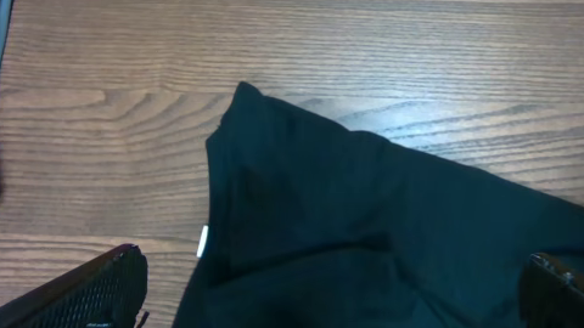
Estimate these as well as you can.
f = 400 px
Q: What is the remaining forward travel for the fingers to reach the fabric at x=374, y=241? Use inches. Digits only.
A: 7.2
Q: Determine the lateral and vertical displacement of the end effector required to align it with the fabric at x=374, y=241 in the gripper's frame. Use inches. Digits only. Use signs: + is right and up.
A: [+1.3, -6.1]
